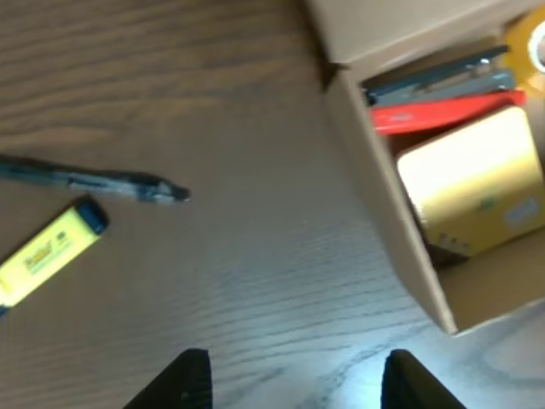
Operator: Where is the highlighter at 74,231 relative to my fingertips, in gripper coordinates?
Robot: Left by 13.6 centimetres, down by 7.7 centimetres, forward by 19.4 centimetres
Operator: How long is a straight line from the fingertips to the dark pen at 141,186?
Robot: 23.8 centimetres
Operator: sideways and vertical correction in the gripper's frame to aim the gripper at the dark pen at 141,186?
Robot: Left by 9.5 centimetres, down by 5.4 centimetres
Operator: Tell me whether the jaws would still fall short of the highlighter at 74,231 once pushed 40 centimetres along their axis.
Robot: No
